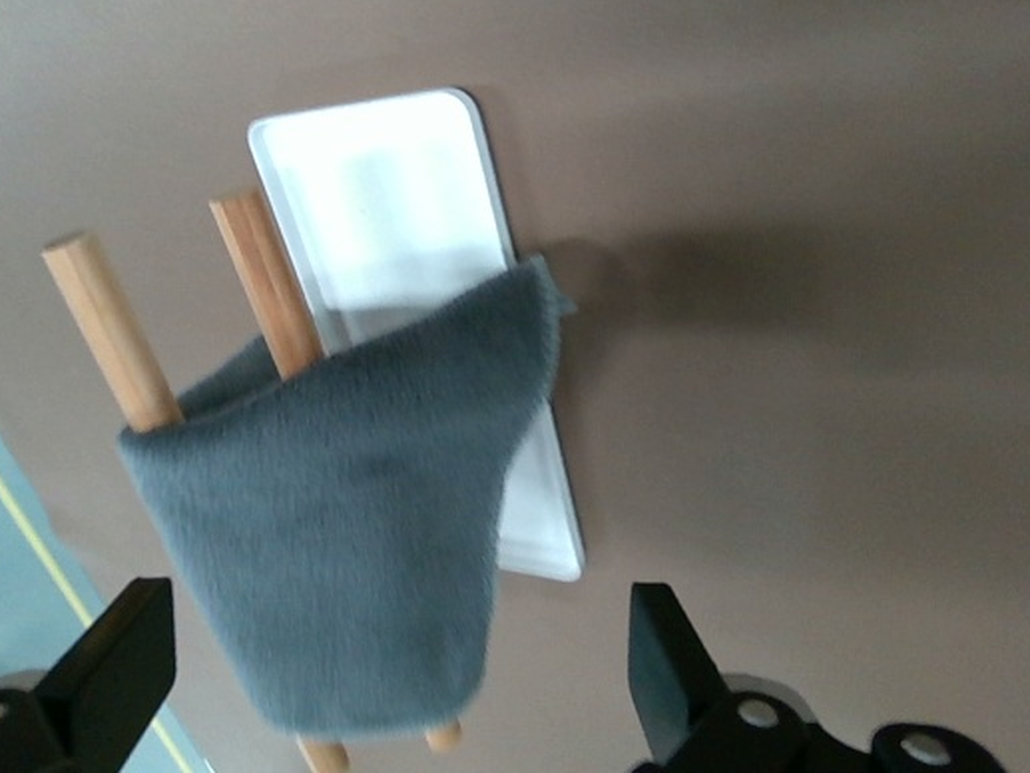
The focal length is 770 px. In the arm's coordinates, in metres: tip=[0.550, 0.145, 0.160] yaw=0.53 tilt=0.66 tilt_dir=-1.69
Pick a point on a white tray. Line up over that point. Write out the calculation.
White tray: at (383, 196)
Where the gripper would land: (610, 248)
Gap right in the picture: about -0.093 m
Gap up in the picture: about 0.003 m
Picture right, in the arm's axes = (cos(yaw), sin(yaw)) = (cos(0.53), sin(0.53)) = (0.863, 0.506)
Picture up, in the arm's axes = (-sin(yaw), cos(yaw)) = (-0.506, 0.863)
Move = gap right * picture right + gap up * picture up = -0.093 * (0.863, 0.506) + 0.003 * (-0.506, 0.863) = (-0.082, -0.044) m
New position = tip + move = (0.550, 0.145) + (-0.082, -0.044) = (0.468, 0.101) m
Distance to move = sqrt((-0.082)^2 + (-0.044)^2) = 0.093 m
Lined up before the move (within 0.02 m)? 0.093 >= 0.02, so no
